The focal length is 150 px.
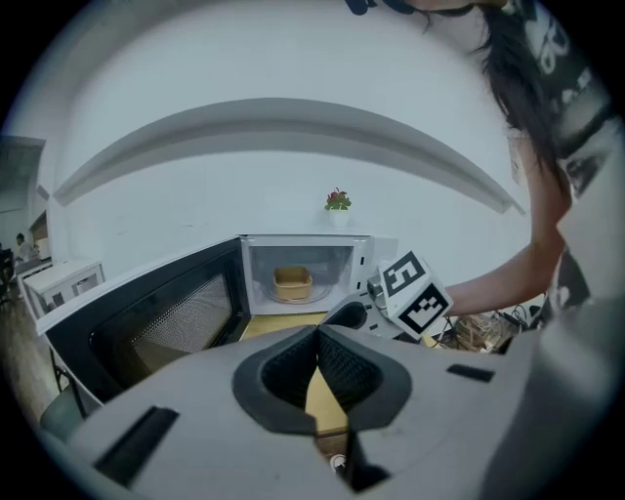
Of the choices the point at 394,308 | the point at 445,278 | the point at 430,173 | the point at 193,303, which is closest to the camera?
the point at 394,308

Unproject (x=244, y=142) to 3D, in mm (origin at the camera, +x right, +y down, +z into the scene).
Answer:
(-328, -510, 568)

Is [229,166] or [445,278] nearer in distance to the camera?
[229,166]

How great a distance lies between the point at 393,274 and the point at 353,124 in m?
0.739

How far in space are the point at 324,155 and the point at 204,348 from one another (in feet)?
2.614

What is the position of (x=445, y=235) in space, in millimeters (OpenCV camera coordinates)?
(923, -97, 828)

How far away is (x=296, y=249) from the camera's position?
25.88 inches

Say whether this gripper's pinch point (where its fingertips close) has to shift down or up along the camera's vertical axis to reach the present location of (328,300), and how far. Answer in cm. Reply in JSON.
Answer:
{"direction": "down", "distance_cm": 10.7}

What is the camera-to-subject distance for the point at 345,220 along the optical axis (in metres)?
0.579

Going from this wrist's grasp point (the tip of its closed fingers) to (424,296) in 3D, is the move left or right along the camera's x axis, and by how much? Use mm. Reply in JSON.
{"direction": "right", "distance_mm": 106}

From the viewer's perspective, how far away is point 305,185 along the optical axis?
650 millimetres

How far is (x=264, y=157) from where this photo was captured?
59.8 centimetres

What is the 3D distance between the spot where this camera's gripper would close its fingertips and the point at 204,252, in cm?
21.0

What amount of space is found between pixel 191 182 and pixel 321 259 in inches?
29.87

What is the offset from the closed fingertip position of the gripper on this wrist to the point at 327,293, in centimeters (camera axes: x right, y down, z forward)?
(3.8, 9.4, 37.0)

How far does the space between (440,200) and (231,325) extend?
123.1cm

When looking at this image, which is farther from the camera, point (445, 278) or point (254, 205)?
point (445, 278)

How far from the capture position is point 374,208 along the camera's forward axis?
0.720 meters

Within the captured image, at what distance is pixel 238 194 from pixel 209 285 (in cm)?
53.1

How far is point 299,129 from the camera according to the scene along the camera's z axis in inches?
22.99

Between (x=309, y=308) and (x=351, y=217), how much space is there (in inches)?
19.10

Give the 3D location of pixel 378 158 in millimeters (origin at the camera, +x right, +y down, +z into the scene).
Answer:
(335, -475, 661)

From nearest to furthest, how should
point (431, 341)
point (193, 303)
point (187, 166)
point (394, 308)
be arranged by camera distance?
1. point (394, 308)
2. point (193, 303)
3. point (431, 341)
4. point (187, 166)

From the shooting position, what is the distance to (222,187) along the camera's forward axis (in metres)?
0.603

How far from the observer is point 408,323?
0.134 meters

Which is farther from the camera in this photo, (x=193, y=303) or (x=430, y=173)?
(x=430, y=173)

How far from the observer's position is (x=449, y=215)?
799mm
